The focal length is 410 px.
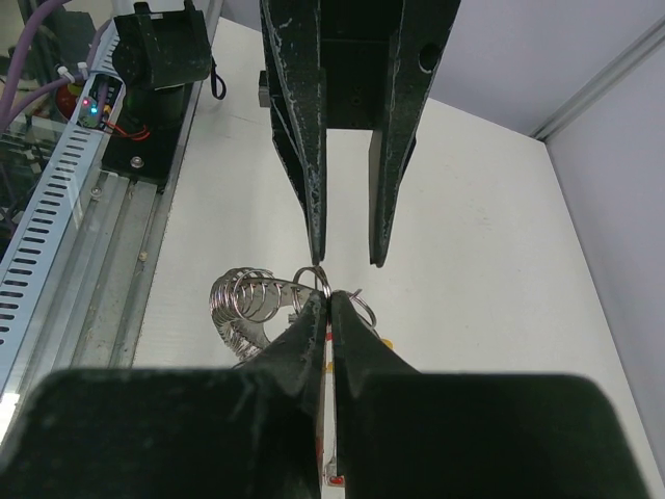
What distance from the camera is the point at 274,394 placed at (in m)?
0.038

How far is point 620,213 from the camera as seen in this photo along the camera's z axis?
716 mm

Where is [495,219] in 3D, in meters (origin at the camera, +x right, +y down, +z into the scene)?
(0.272, -0.055, 0.680)

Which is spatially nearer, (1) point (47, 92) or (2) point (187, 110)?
(1) point (47, 92)

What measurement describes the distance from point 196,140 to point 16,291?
0.844 ft

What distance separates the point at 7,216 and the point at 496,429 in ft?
1.630

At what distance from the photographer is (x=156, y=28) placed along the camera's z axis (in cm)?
37.3

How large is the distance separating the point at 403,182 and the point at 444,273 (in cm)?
15.7

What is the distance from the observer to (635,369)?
637mm

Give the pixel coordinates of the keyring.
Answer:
(255, 310)

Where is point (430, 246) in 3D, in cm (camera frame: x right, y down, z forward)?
(14.1, -0.8, 58.9)

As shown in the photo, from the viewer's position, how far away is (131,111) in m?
0.467

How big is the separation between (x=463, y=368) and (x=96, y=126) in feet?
1.748

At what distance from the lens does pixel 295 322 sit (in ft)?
0.362

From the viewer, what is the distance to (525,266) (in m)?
0.656

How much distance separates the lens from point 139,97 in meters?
0.444

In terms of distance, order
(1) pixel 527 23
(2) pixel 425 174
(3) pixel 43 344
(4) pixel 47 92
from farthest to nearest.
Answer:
1. (1) pixel 527 23
2. (2) pixel 425 174
3. (4) pixel 47 92
4. (3) pixel 43 344

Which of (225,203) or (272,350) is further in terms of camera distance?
(225,203)
